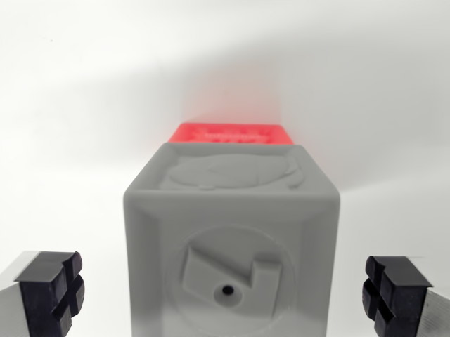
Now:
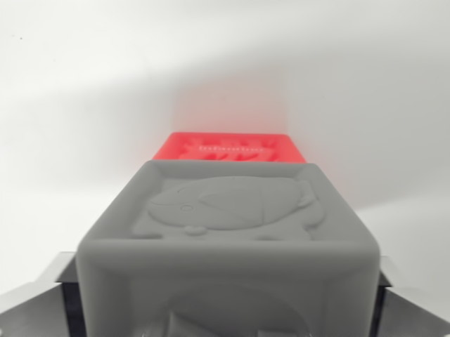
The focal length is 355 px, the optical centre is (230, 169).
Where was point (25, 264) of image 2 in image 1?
[49, 240]
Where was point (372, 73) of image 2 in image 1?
[354, 71]
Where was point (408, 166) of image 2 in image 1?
[387, 152]
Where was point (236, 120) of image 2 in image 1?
[237, 112]
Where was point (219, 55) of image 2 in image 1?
[222, 56]
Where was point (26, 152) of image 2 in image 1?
[53, 140]
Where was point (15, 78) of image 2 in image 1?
[44, 75]
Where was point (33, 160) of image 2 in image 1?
[59, 147]
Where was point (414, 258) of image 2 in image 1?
[393, 234]
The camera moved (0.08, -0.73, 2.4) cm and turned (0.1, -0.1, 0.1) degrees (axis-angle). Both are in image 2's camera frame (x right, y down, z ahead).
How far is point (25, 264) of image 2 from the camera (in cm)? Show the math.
In image 1: (49, 240)
Lens distortion: small
Corrected for the turn = (49, 240) rotated by (-0.1, 0.1, -0.1) degrees = (50, 241)
Parallax in x = 50 - 25 = 25 px
Pixels from centre = 50 - 230 = -180 px
Depth = (focal length * move right - pixels from centre * move ahead) / parallax = (355 * 0.08 - (-180) * 2.4) / 25 = (28.4 - (-432)) / 25 = 460.4 / 25 = 18.4 cm
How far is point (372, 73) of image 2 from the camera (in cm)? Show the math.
In image 1: (354, 71)
Lens distortion: small
Corrected for the turn = (354, 71) rotated by (-0.1, 0.1, -0.1) degrees = (354, 71)
Parallax in x = 354 - 372 = -18 px
Pixels from centre = 354 - 230 = 124 px
Depth = (focal length * move right - pixels from centre * move ahead) / parallax = (355 * 0.08 - 124 * 2.4) / (-18) = (28.4 - 297.6) / (-18) = -269.2 / (-18) = 15.0 cm
